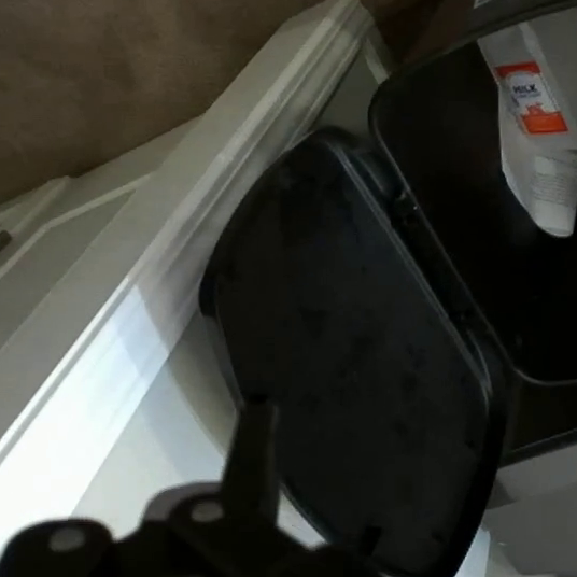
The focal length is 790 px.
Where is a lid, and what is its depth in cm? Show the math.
Pixel: (346, 348)
Opposite edges: (254, 187), (464, 554)
Size in the image = √((464 − 254)² + (554 − 187)²) = 423 px
Actual size ≈ 40.4 cm
Depth = focal length × actual size ÷ size in the image = 790 × 40.4 ÷ 423 = 75.5 cm
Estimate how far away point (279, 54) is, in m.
1.061
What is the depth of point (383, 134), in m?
0.713
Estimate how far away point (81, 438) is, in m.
0.549
